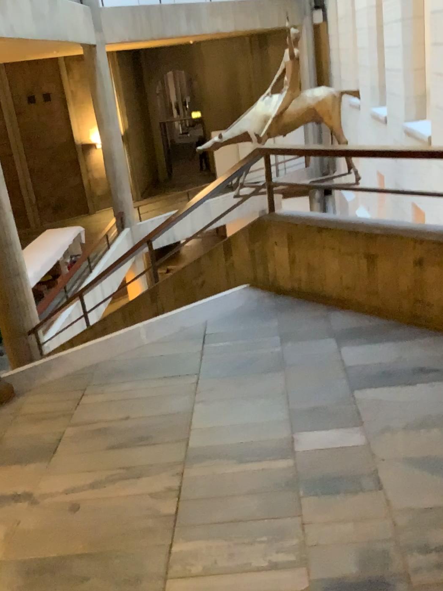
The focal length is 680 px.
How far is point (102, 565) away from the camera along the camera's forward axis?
7.35 feet

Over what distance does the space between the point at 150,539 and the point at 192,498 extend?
0.26 metres

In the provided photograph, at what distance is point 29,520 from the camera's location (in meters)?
2.53

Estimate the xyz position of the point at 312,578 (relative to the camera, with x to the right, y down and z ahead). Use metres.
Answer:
(0.28, 0.86, 2.05)

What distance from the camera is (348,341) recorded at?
12.1 ft

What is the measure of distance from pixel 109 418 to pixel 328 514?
1.28 metres

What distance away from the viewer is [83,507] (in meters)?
2.56

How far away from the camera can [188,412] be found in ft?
10.4

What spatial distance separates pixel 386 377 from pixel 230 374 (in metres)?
0.79

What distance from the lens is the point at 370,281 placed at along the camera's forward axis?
403 centimetres

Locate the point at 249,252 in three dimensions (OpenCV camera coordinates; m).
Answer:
(0.20, -0.30, 4.85)

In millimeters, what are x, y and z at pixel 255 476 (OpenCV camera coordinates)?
(133, 700, 2617)

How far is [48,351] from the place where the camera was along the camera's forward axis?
4103 mm

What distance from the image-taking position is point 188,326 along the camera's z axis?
4232mm

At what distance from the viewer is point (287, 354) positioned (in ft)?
11.9
